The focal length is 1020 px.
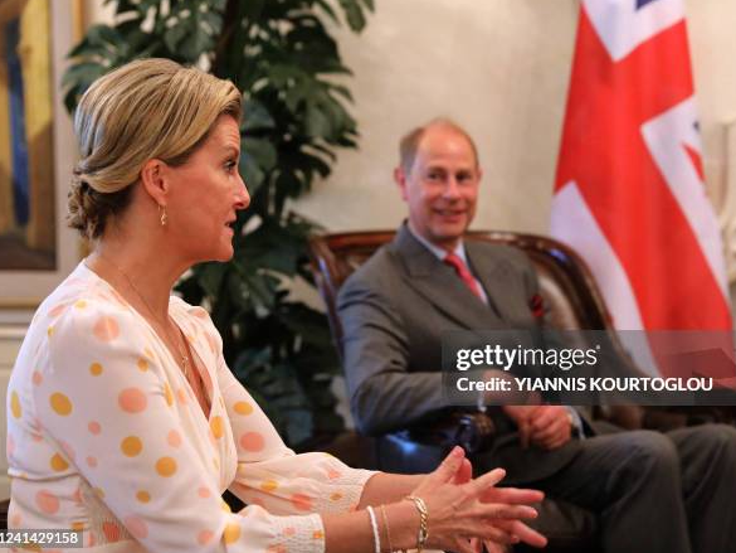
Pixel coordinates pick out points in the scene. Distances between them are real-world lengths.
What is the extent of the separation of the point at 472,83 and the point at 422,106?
0.22 meters

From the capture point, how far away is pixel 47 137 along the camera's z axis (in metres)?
4.14

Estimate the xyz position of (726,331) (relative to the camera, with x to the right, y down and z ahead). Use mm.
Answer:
(1191, 184, 3396)

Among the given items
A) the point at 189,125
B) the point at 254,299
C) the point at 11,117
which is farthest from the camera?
the point at 11,117

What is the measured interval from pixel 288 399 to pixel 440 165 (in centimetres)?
102

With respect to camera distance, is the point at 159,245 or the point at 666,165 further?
the point at 666,165

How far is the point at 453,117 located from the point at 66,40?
5.20ft

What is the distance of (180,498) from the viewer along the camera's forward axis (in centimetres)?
141

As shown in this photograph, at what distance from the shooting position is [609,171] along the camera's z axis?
139 inches

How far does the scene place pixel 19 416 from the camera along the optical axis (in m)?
1.51

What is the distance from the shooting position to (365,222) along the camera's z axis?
4109mm

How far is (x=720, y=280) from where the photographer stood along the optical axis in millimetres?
3489

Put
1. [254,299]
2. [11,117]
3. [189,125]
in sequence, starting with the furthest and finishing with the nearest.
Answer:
1. [11,117]
2. [254,299]
3. [189,125]

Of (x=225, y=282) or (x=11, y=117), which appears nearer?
(x=225, y=282)

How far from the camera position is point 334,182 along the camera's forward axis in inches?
162

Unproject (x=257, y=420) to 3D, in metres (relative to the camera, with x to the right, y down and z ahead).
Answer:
(-0.20, 0.26, 1.85)

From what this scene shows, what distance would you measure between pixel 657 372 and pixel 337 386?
5.26 ft

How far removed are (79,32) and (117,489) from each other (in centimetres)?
311

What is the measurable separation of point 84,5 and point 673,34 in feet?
7.60

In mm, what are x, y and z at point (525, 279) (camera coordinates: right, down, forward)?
(492, 8, 3197)

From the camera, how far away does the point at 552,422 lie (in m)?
2.64

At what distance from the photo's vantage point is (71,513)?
1.46 metres

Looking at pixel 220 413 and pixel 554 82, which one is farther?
pixel 554 82
